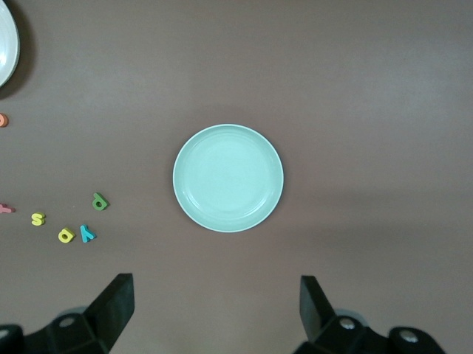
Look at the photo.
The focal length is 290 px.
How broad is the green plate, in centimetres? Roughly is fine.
20
